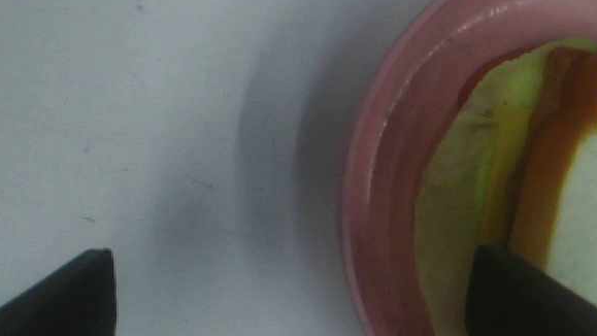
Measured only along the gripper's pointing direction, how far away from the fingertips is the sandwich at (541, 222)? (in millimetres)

The sandwich at (541, 222) is 50 mm ahead.

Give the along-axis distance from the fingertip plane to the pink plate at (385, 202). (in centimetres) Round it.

8 cm ahead.

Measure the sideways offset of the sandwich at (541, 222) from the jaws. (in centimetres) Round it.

Approximately 8 cm to the right.

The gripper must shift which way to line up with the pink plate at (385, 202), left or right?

Right, that's it.

